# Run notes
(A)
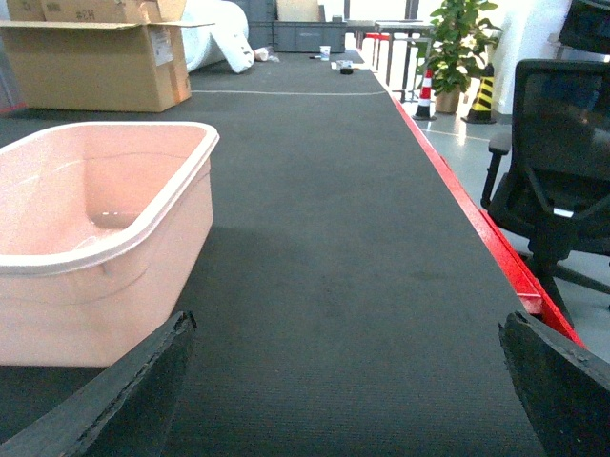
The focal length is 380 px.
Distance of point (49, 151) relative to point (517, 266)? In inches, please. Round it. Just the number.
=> 24
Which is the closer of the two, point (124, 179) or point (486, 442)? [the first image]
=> point (486, 442)
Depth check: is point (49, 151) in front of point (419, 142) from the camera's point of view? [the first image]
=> Yes.
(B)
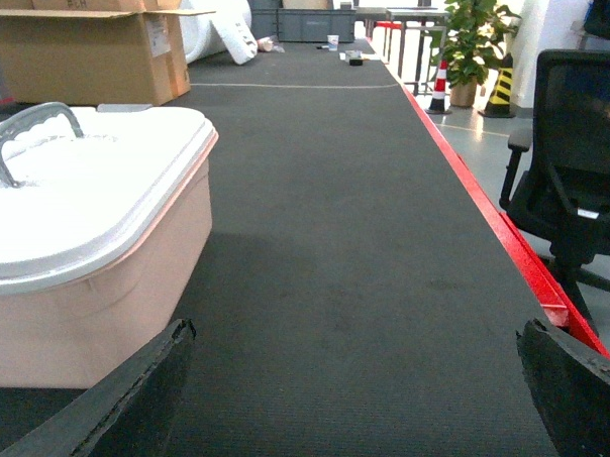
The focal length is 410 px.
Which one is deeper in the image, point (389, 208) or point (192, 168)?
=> point (389, 208)
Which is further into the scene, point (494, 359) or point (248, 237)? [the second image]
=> point (248, 237)
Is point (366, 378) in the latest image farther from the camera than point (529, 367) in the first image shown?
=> Yes.
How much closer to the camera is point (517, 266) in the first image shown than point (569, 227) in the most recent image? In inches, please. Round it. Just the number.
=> 31
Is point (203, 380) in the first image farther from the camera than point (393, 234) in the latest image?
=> No.
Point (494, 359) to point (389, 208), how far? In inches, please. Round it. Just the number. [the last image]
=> 13
